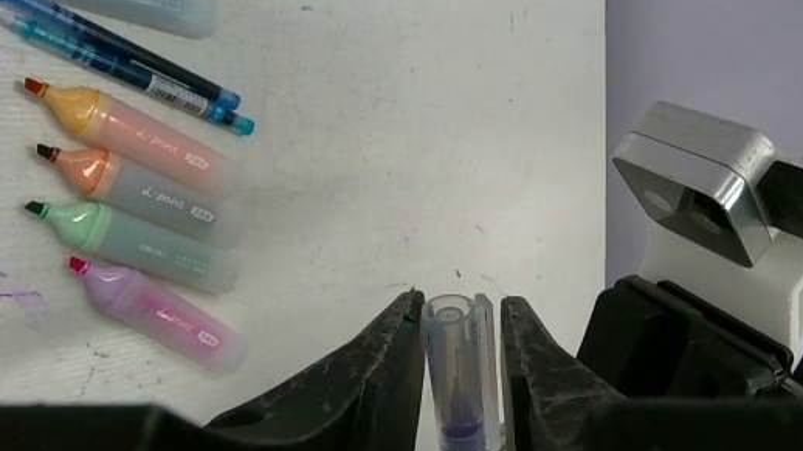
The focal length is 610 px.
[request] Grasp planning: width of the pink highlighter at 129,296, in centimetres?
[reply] 2.4
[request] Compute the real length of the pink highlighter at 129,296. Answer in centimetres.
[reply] 10.2
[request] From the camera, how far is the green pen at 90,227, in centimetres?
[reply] 27.4
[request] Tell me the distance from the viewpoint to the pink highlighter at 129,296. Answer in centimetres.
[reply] 28.8
